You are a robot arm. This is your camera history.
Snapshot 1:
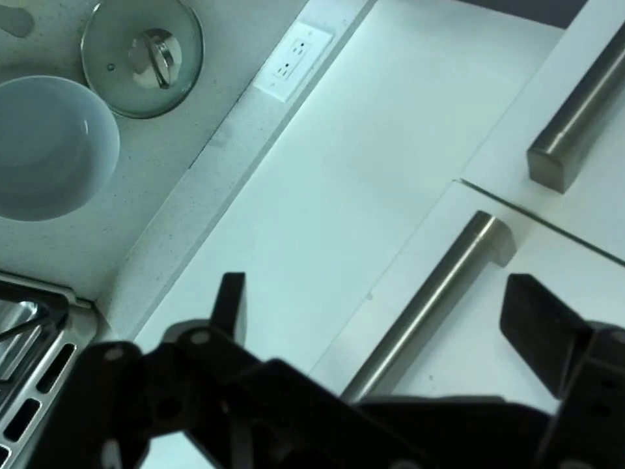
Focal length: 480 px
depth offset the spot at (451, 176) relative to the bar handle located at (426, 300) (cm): 38.1
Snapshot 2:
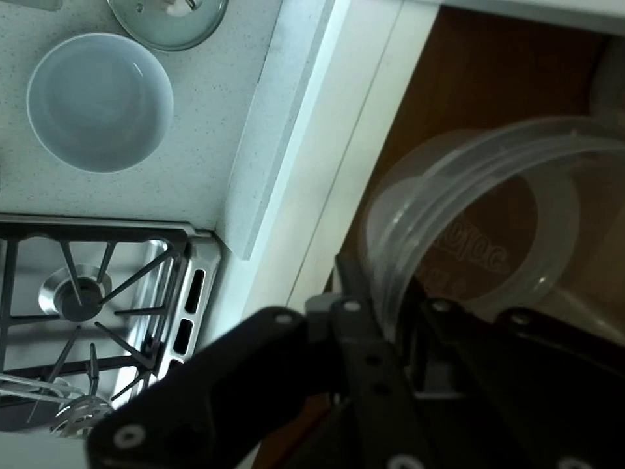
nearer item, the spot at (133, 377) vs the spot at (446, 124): spot at (446, 124)
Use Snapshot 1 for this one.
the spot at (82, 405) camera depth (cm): 8.8
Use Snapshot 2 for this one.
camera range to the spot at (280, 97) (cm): 74.1
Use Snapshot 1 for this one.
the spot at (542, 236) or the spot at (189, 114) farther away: spot at (189, 114)
